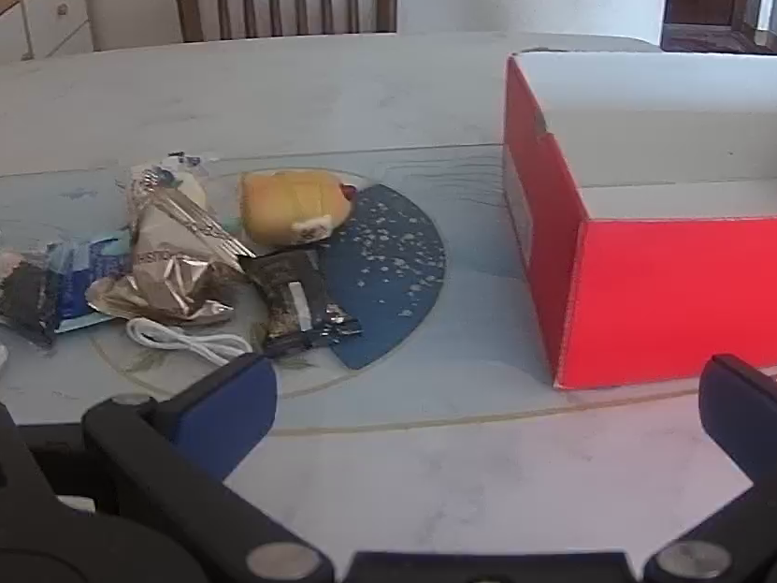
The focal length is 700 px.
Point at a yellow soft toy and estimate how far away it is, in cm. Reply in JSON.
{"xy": [294, 205], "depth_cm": 43.1}
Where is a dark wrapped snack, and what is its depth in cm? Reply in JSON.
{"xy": [302, 303], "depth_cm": 36.6}
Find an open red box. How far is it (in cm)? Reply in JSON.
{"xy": [769, 287], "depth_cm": 32.9}
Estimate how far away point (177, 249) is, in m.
0.372
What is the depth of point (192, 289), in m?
0.369
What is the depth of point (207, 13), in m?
1.273
